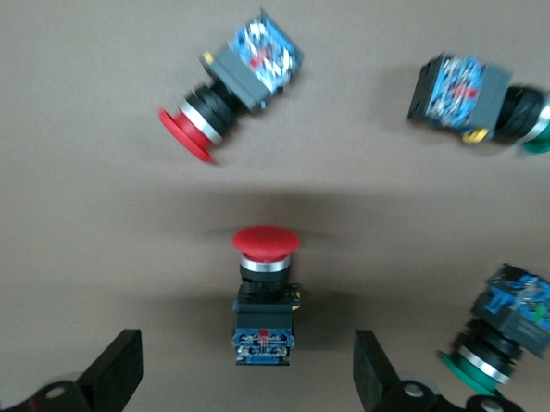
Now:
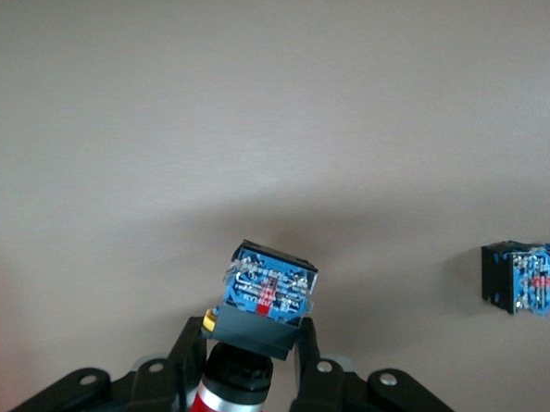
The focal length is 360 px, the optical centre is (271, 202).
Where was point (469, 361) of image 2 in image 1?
[376, 175]
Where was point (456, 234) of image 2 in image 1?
[401, 46]
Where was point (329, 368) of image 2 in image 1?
on the gripper
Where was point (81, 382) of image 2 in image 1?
on the gripper
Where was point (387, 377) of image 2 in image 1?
on the gripper
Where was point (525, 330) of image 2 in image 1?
[436, 160]
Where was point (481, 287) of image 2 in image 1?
[409, 104]
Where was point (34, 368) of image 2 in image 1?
out of view
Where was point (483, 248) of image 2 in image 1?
[422, 67]
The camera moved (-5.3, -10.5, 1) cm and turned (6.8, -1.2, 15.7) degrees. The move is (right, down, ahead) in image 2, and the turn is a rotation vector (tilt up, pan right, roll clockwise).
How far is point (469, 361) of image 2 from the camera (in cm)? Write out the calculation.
Match in image 1: (376, 175)
Lens distortion: small
Without the rotation = (376, 175) rotated by (-6.8, 1.2, -15.7) degrees = (378, 189)
Disparity in y = 189 − 361 = -172 px
Pixels from centre = 189 − 202 = -13 px
Depth = (focal length × move down − pixels from centre × move ahead) ÷ disparity = (360 × (-10.5) − (-13) × 1) ÷ (-172) = (-3780 − (-13)) ÷ (-172) = -3767 ÷ (-172) = 21.9 cm
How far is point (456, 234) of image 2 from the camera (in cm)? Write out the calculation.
Match in image 1: (401, 46)
Lens distortion: small
Without the rotation = (401, 46) rotated by (-6.8, 1.2, -15.7) degrees = (363, 65)
Disparity in y = 65 − 234 = -169 px
Pixels from centre = 65 − 202 = -137 px
Depth = (focal length × move down − pixels from centre × move ahead) ÷ disparity = (360 × (-10.5) − (-137) × 1) ÷ (-169) = (-3780 − (-137)) ÷ (-169) = -3643 ÷ (-169) = 21.6 cm
